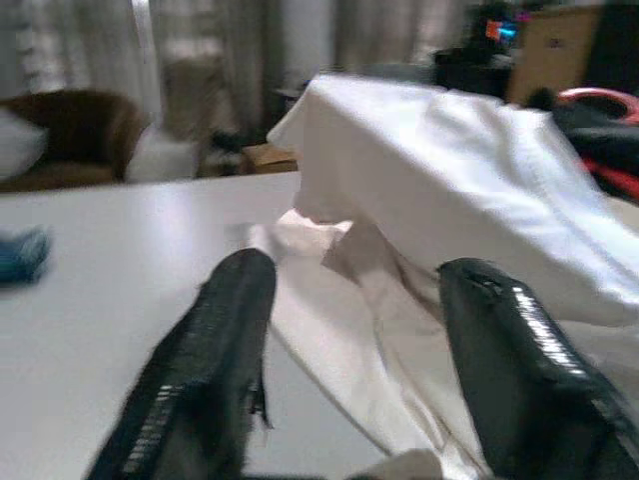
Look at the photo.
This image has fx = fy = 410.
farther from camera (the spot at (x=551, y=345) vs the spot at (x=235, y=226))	the spot at (x=235, y=226)
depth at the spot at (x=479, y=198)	23 cm
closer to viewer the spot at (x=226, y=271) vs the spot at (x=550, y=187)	the spot at (x=226, y=271)
